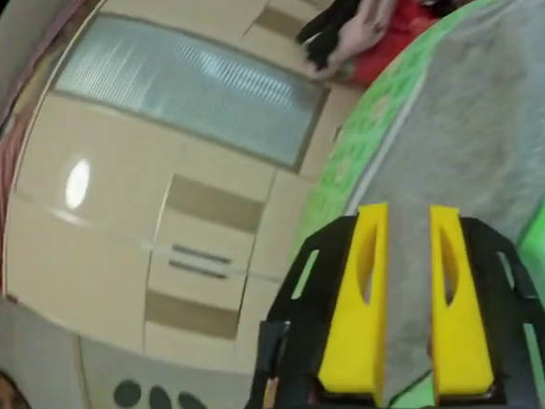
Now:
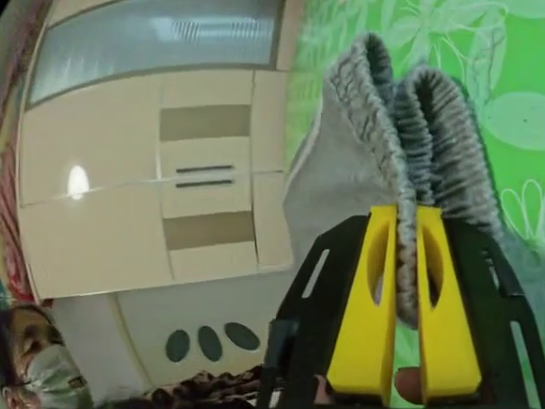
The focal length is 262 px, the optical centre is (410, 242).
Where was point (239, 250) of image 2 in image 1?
[214, 345]
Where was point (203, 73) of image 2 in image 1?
[225, 154]
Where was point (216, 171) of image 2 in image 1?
[212, 260]
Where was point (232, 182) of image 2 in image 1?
[226, 277]
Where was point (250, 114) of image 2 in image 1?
[262, 213]
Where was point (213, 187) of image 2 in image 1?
[205, 275]
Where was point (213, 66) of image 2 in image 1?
[237, 149]
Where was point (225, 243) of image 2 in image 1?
[203, 334]
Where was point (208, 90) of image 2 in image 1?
[225, 174]
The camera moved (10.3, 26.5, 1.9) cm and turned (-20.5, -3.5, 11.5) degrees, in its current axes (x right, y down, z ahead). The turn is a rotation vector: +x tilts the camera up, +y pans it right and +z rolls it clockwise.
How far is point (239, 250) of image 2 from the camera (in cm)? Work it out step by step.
In image 1: (214, 345)
Lens distortion: too large to triangulate
Depth ≈ 137.4 cm
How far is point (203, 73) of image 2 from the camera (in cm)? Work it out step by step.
In image 1: (225, 154)
Lens distortion: too large to triangulate
Depth ≈ 99.4 cm
